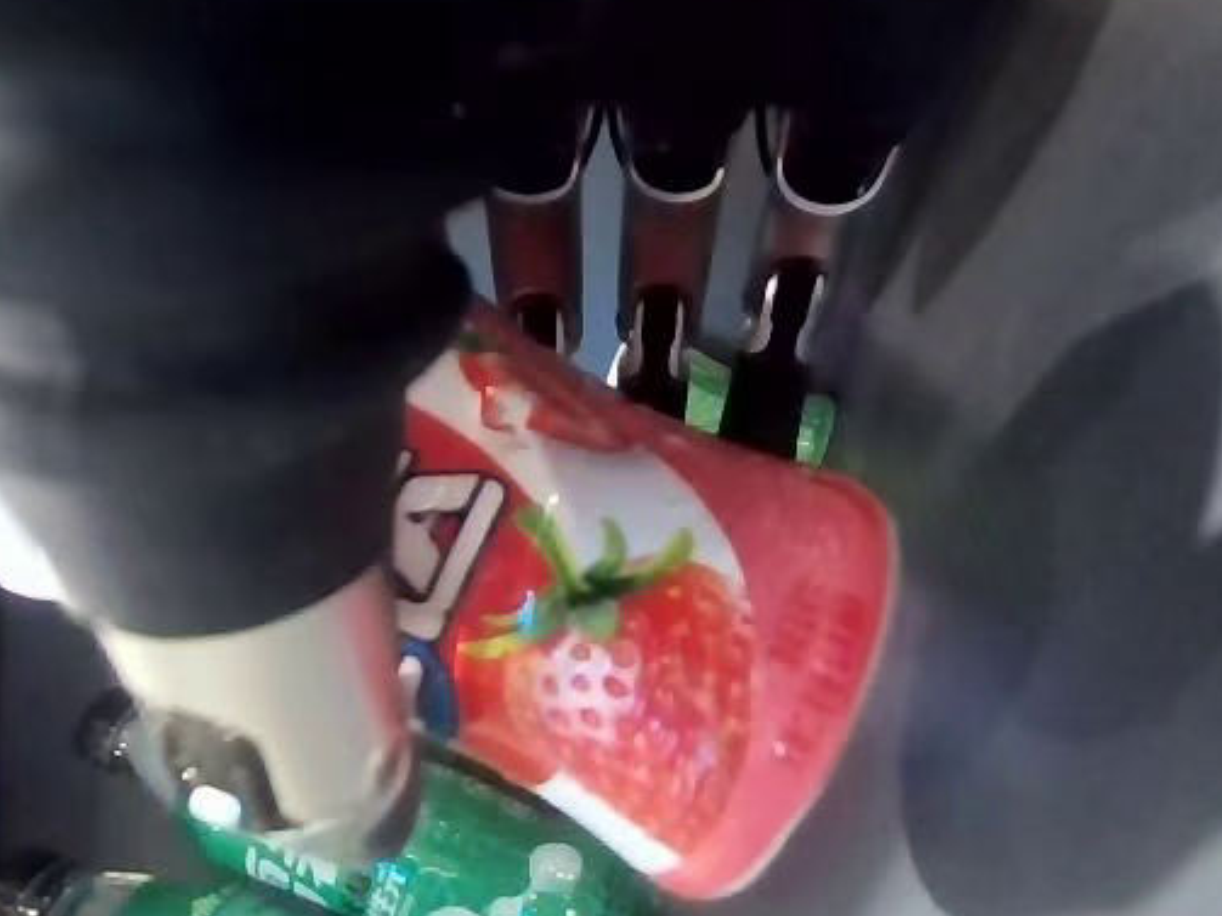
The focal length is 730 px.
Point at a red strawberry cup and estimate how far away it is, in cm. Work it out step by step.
Pixel: (642, 606)
Opposite edges: (526, 787), (690, 432)
Size in the image = √((690 - 526)² + (787 - 432)²) = 391 px
Physical size ≈ 5.1 cm
Depth = focal length · physical size / size in the image = 730 · 5.1 / 391 = 9.5 cm
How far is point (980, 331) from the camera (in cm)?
14.6
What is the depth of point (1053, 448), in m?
0.11
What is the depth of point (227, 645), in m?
0.07
